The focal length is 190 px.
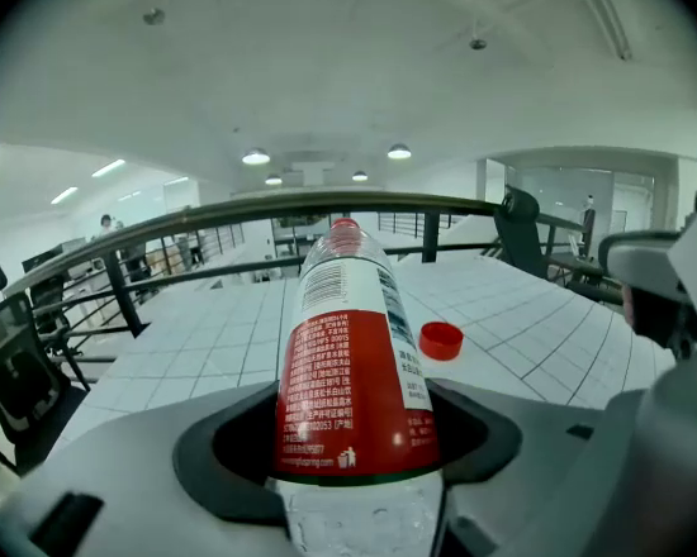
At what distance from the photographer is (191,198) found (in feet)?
12.94

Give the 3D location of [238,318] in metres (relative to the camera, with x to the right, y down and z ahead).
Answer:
(-0.236, 0.084, 0.376)

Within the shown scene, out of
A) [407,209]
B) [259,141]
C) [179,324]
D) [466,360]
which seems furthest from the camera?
[259,141]

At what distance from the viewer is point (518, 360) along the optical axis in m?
0.21

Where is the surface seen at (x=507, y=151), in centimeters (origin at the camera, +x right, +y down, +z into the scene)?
(306.9, -254.4, 270.8)

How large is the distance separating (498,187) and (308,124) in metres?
4.94

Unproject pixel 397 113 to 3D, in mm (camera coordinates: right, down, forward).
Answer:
(1130, -3965, 3723)

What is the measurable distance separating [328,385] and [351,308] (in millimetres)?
32

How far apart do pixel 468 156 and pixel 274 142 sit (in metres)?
5.00

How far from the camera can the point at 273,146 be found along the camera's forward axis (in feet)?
15.67

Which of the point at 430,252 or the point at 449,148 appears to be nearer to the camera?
the point at 430,252

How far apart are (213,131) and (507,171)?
7.05m

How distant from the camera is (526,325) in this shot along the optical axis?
0.941 ft

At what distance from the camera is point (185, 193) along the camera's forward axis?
12.592ft

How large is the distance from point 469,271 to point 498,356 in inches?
17.91

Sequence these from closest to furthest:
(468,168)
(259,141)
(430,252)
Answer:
(430,252) < (468,168) < (259,141)

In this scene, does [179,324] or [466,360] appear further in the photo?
[179,324]

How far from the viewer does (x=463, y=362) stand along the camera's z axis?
0.756 ft

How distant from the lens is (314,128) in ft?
13.98

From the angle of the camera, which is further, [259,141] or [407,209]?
[259,141]

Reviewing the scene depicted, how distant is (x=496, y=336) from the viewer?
274 mm

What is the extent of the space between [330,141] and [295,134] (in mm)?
1044

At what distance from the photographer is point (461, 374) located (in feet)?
0.69
